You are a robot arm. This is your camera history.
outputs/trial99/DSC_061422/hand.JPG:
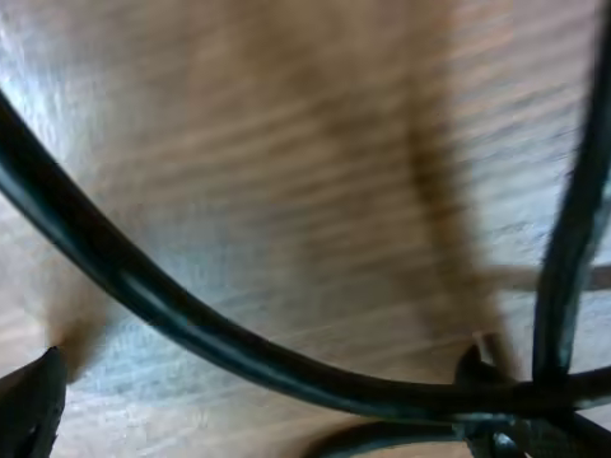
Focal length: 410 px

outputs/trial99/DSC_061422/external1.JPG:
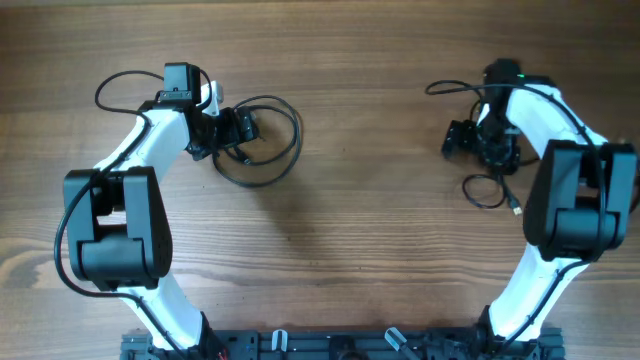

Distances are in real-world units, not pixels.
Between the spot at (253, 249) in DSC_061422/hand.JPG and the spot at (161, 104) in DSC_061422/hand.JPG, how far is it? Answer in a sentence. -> distance from the spot at (161, 104) in DSC_061422/hand.JPG to the spot at (253, 249) in DSC_061422/hand.JPG is roughly 31 mm
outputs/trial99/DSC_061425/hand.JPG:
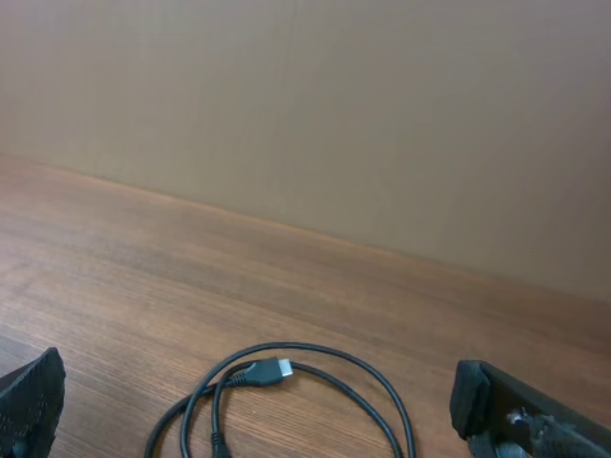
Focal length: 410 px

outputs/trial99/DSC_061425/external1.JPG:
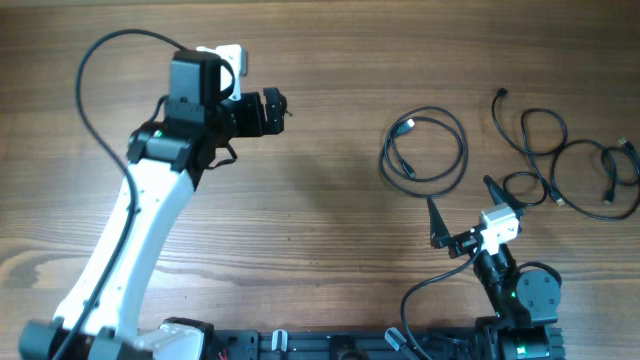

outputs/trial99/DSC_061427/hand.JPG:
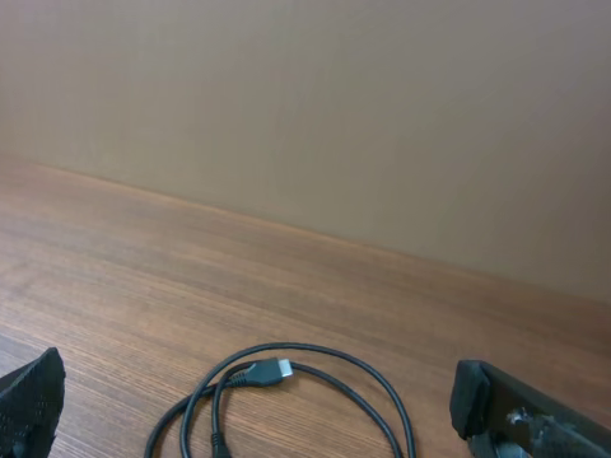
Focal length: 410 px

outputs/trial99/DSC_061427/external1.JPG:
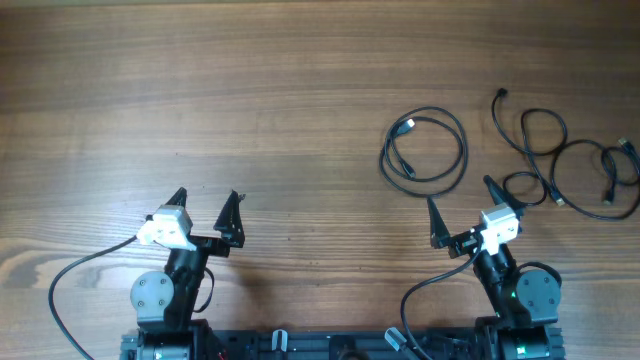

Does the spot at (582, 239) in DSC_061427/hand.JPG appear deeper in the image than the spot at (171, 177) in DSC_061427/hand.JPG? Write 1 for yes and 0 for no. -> 0
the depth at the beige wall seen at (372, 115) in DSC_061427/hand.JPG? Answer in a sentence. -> The distance between the lens and the beige wall seen at (372, 115) in DSC_061427/hand.JPG is 576 mm.
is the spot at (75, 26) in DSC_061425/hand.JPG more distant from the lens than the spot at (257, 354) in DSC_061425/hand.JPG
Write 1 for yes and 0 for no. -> 1
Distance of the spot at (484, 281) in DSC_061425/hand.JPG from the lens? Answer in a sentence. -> The camera is separated from the spot at (484, 281) in DSC_061425/hand.JPG by 589 mm.
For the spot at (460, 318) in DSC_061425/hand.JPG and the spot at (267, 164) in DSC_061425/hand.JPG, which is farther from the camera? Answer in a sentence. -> Between the spot at (460, 318) in DSC_061425/hand.JPG and the spot at (267, 164) in DSC_061425/hand.JPG, the greater distance from the camera belongs to the spot at (267, 164) in DSC_061425/hand.JPG.
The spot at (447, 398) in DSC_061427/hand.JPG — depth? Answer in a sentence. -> The spot at (447, 398) in DSC_061427/hand.JPG sits 371 mm from the camera.
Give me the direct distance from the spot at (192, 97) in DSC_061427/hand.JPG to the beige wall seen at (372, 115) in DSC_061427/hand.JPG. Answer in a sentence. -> As the crow flies, the spot at (192, 97) in DSC_061427/hand.JPG to the beige wall seen at (372, 115) in DSC_061427/hand.JPG is 275 mm.
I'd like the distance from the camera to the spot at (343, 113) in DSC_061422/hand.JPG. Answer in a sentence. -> The camera is separated from the spot at (343, 113) in DSC_061422/hand.JPG by 67 mm.
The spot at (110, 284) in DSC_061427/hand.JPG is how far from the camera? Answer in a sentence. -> The image puts the spot at (110, 284) in DSC_061427/hand.JPG at a depth of 432 mm.
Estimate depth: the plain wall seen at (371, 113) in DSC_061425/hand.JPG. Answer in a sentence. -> The distance between the camera and the plain wall seen at (371, 113) in DSC_061425/hand.JPG comes out to 576 mm.
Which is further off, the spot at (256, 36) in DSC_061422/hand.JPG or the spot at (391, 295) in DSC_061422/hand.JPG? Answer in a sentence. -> Comparing how far the spot at (256, 36) in DSC_061422/hand.JPG and the spot at (391, 295) in DSC_061422/hand.JPG are from the camera, the farther is the spot at (391, 295) in DSC_061422/hand.JPG.
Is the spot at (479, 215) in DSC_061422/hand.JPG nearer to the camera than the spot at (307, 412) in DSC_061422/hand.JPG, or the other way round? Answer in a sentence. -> Comparing the spot at (307, 412) in DSC_061422/hand.JPG and the spot at (479, 215) in DSC_061422/hand.JPG, the smaller distance from the camera belongs to the spot at (479, 215) in DSC_061422/hand.JPG.
